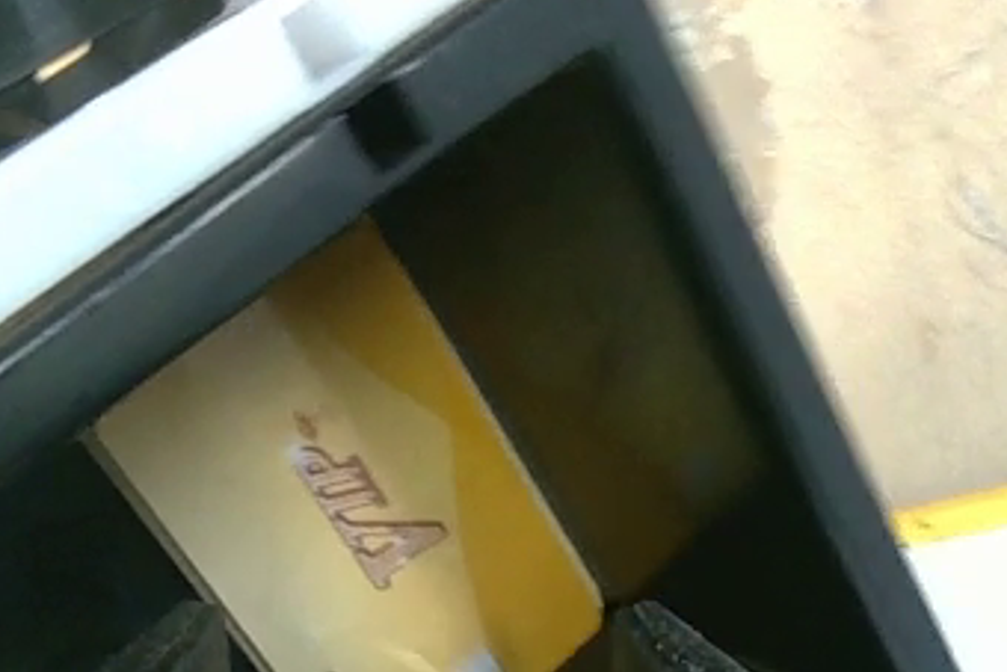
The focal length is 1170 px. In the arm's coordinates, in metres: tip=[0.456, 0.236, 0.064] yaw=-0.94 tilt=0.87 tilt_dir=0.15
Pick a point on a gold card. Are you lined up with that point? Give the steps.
Gold card: pixel (321, 460)
Spot straight below the gripper: (298, 572)
Gap right in the picture ≈ 0.004 m
Gap up in the picture ≈ 0.017 m
Picture right, in the arm's axes = (cos(yaw), sin(yaw)) = (cos(-0.94), sin(-0.94)) = (0.590, -0.808)
Picture up, in the arm's axes = (-sin(yaw), cos(yaw)) = (0.808, 0.590)
Move = gap right × picture right + gap up × picture up = 0.004 × (0.590, -0.808) + 0.017 × (0.808, 0.590) = (0.016, 0.007) m
Target = tip + move = (0.456, 0.236) + (0.016, 0.007) = (0.472, 0.243) m
Length of the move = √(0.016² + 0.007²) = 0.017 m
Lined up (within 0.02 m)? 0.017 < 0.02, so yes
